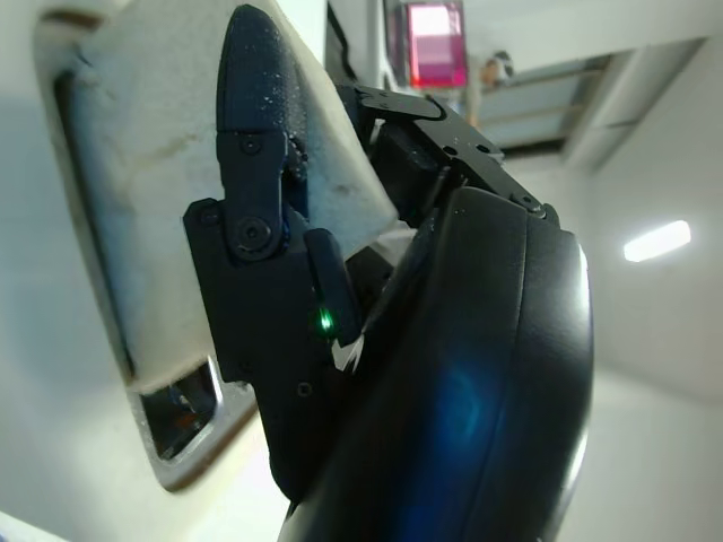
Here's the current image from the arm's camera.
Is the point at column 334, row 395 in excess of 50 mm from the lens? Yes.
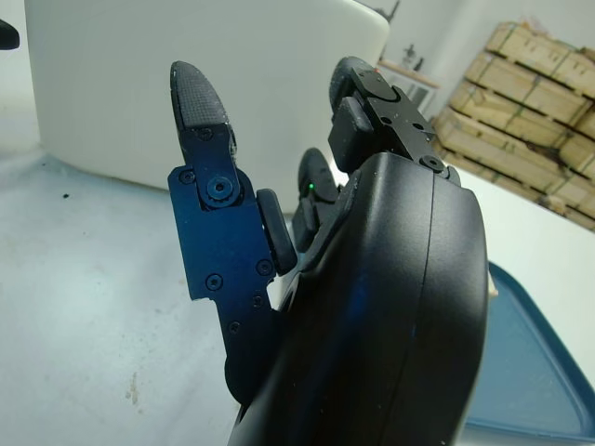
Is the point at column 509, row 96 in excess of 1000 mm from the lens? Yes.
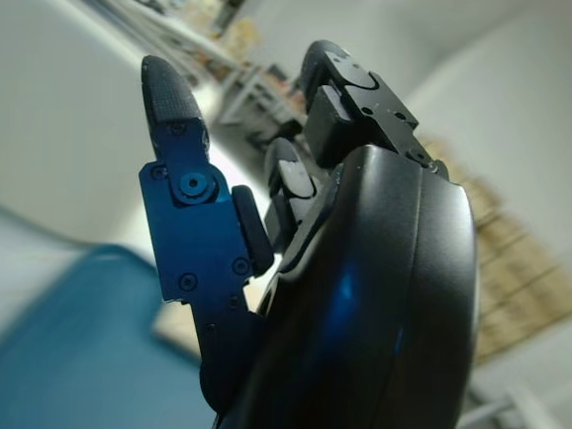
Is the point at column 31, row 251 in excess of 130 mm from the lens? Yes.
